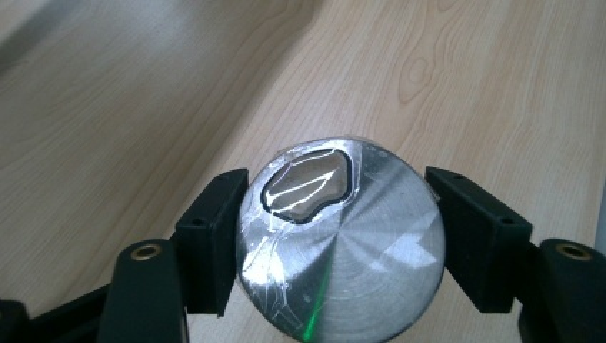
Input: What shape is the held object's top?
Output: Round
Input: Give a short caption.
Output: Gripper holding a shiny metal object
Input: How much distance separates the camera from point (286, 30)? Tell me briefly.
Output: The camera is separated from point (286, 30) by 0.416 m.
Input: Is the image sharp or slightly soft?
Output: Slightly soft
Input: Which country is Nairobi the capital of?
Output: Kenya
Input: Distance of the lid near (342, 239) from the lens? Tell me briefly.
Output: The lid near (342, 239) appears at a camera distance of 0.077 m.
